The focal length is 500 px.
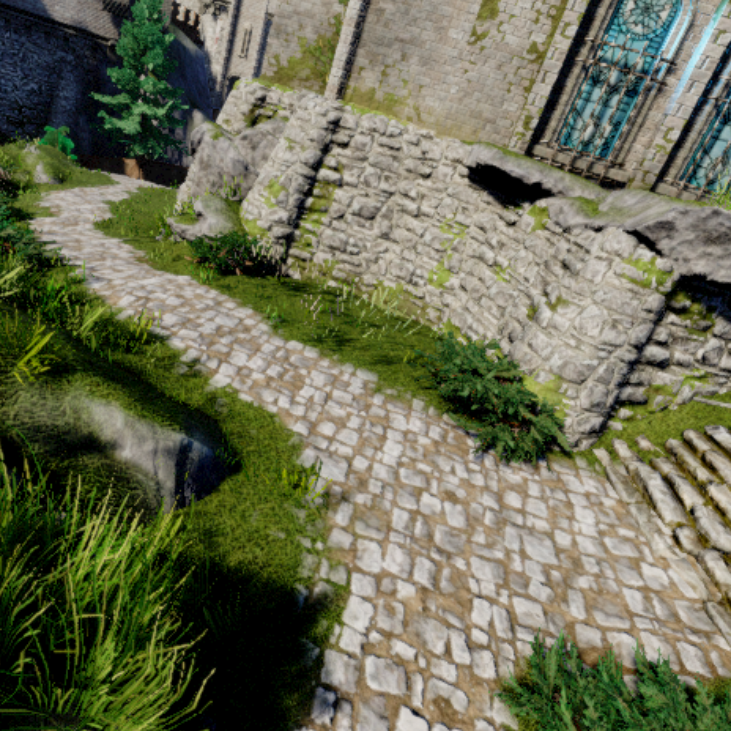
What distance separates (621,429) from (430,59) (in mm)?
9556

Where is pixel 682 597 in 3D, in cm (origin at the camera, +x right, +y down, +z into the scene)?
(366, 269, 634)

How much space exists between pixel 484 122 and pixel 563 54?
6.81ft

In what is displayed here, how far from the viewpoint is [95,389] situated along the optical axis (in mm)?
4942

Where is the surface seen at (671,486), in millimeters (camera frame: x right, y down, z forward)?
(4470, 1760, 7965)

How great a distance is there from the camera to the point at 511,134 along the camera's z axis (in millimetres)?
12711

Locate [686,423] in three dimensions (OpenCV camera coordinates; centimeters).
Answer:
(545, 97, 926)

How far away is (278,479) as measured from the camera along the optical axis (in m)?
5.94

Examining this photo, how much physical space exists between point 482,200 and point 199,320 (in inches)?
287

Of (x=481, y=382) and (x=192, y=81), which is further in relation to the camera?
(x=192, y=81)

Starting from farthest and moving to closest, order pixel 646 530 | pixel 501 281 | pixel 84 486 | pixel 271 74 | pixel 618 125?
pixel 271 74 > pixel 618 125 > pixel 501 281 > pixel 646 530 > pixel 84 486

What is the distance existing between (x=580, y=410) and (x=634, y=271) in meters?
2.36

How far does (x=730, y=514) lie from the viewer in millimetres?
7244

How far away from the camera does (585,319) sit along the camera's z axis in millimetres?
8627

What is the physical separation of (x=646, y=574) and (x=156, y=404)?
623 cm

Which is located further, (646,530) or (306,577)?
(646,530)

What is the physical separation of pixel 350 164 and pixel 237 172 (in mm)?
3596

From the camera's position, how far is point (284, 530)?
5.54 metres

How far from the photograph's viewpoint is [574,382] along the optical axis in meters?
8.66

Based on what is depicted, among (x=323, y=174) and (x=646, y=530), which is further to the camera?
(x=323, y=174)

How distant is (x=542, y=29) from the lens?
38.7 ft

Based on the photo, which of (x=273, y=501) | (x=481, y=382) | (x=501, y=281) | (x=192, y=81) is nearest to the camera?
(x=273, y=501)

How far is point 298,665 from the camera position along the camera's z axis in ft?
14.4
